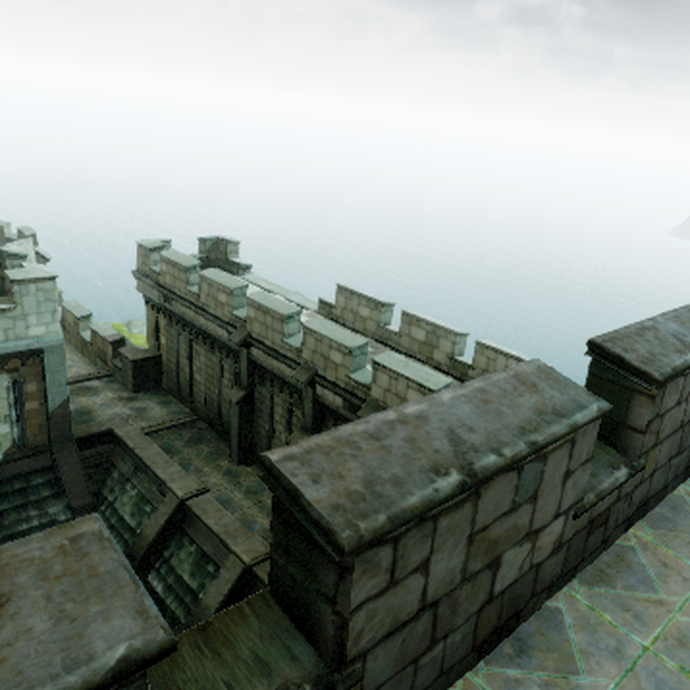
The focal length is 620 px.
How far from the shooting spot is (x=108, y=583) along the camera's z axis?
2269 millimetres

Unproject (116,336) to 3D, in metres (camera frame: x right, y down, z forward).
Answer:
(-9.57, -0.36, 27.55)

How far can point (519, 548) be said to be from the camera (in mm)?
3883

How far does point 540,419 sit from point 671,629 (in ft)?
6.95

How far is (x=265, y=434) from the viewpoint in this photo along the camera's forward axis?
21245mm

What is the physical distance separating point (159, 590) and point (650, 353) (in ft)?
56.0

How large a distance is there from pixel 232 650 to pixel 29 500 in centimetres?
2021

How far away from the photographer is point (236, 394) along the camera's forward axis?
2109 cm

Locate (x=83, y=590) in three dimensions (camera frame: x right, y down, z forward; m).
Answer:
(-0.88, 0.84, 2.23)

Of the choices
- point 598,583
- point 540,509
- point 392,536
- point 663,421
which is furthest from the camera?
point 663,421

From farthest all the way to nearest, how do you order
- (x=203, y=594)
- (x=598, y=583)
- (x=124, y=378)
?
(x=124, y=378) > (x=203, y=594) > (x=598, y=583)

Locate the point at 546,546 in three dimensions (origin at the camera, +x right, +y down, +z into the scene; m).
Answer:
(1.42, 1.41, 4.20)

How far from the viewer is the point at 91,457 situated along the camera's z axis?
22.1 m

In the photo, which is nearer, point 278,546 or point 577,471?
point 278,546

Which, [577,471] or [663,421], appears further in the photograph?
[663,421]

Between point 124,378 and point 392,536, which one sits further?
point 124,378

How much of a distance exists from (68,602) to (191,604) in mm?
16878

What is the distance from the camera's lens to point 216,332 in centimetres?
2201

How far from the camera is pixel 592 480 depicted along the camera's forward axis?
184 inches

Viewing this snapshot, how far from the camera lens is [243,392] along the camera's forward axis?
68.9 ft

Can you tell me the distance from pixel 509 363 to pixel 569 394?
13.0 m

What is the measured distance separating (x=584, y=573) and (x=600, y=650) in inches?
31.0

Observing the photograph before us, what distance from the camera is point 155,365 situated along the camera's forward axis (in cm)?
2638
